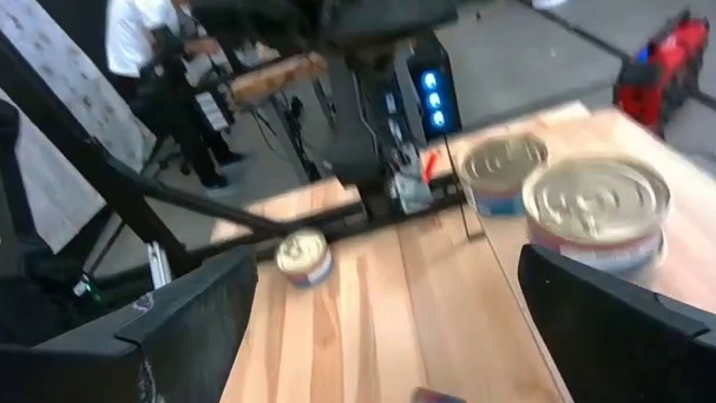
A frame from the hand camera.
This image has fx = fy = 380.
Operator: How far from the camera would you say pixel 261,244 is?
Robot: 691 millimeters
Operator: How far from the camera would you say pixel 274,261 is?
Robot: 668 millimeters
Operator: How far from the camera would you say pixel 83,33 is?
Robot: 3176 millimeters
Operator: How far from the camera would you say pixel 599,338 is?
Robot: 77 millimeters
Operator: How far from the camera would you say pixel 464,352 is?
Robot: 436 millimeters
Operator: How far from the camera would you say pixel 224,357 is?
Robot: 86 millimeters
